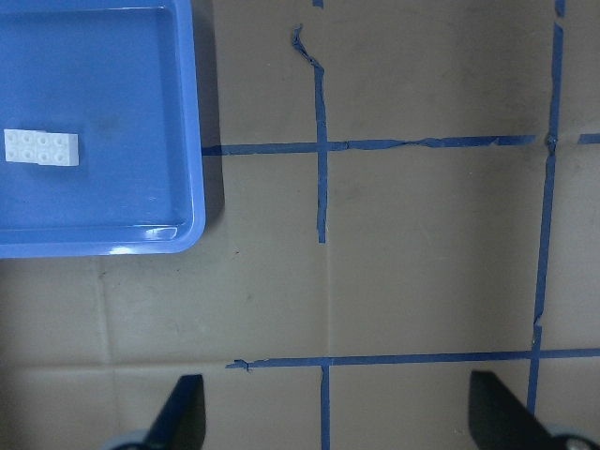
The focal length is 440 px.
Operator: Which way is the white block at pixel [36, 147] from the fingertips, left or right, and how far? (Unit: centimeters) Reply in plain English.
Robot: 27.6 cm to the left, approximately.
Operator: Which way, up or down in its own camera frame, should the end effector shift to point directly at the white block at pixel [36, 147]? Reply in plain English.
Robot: Shift up, then it points at the white block at pixel [36, 147].
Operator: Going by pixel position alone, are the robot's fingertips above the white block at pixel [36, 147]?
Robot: No.
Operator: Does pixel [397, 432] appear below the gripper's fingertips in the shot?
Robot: Yes.
